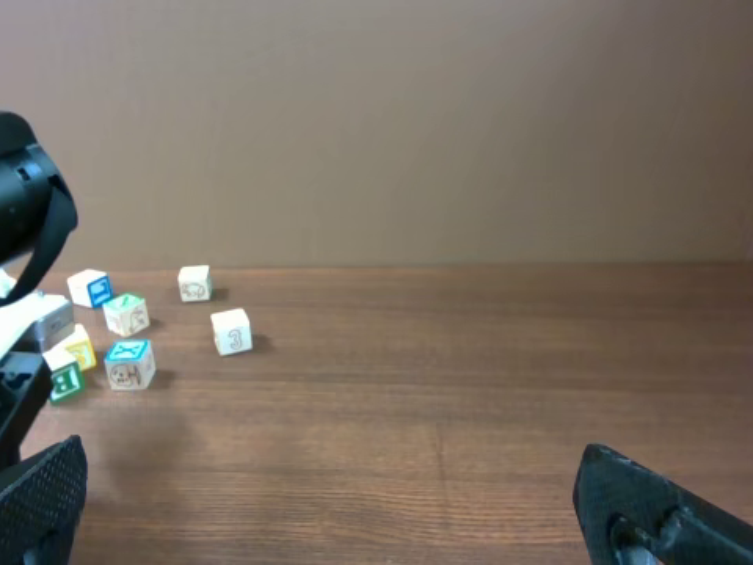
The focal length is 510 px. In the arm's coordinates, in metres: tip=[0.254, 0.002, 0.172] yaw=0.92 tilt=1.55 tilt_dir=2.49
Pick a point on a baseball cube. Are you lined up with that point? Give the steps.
Baseball cube: pixel (132, 369)
Spot straight below the gripper: below the picture
Offset right in the picture ~ -0.165 m
Offset up in the picture ~ 0.269 m
Picture right, in the arm's axes = (cos(yaw), sin(yaw)) = (cos(0.92), sin(0.92)) = (0.606, 0.796)
Picture up, in the arm's axes = (-sin(yaw), cos(yaw)) = (-0.796, 0.606)
Move = offset right * picture right + offset up * picture up = -0.165 * (0.606, 0.796) + 0.269 * (-0.796, 0.606) = (-0.314, 0.032) m
Target = tip + move = (0.254, 0.002) + (-0.314, 0.032) = (-0.060, 0.034) m
Distance to move = sqrt((-0.314)**2 + 0.032**2) = 0.316 m
Lined up (within 0.02 m)? 0.316 >= 0.02, so no
